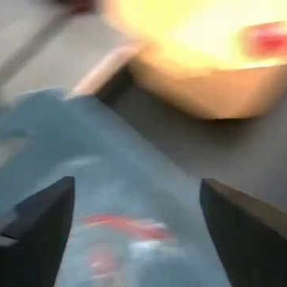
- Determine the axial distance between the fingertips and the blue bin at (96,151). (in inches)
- 7.5 inches
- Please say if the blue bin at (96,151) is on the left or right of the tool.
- left
